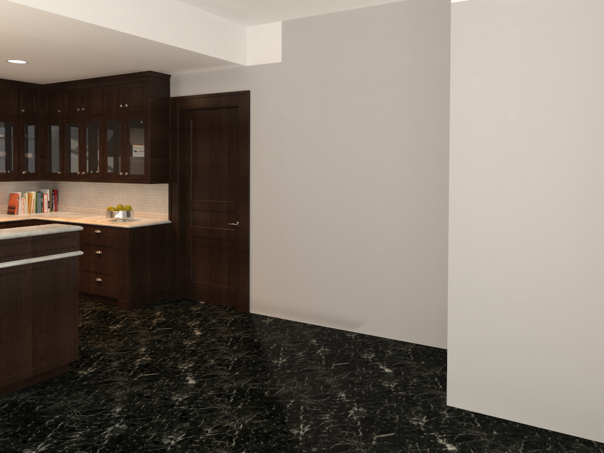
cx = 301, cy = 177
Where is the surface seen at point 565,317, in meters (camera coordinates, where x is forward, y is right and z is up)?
(3.01, 1.53, -0.81)

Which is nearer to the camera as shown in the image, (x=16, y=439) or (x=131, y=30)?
(x=16, y=439)

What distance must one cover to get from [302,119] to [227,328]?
2133 mm

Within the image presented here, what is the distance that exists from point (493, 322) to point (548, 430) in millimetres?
665

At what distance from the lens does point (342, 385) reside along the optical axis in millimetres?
3674

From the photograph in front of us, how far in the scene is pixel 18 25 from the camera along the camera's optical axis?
3.91 meters

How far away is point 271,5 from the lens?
472 centimetres

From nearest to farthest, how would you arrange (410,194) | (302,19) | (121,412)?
(121,412) < (410,194) < (302,19)

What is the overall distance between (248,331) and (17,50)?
10.9 ft

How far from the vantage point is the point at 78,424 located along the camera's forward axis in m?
3.10

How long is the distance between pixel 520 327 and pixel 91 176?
5.08m

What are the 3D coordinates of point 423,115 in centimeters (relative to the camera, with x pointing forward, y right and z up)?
(448, 104, 53)

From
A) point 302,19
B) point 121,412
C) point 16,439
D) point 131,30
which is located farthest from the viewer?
point 302,19

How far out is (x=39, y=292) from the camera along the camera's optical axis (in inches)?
142

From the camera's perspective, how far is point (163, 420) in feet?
10.3

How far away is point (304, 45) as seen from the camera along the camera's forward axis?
16.7ft

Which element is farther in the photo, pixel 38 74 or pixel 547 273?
pixel 38 74

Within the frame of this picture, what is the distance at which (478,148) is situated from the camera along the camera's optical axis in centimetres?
325

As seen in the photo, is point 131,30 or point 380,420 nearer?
point 380,420

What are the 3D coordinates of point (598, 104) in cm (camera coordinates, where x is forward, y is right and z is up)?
(291, 166, 41)

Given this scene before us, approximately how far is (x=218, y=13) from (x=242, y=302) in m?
2.94

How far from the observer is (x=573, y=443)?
115 inches

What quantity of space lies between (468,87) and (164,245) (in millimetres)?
4003
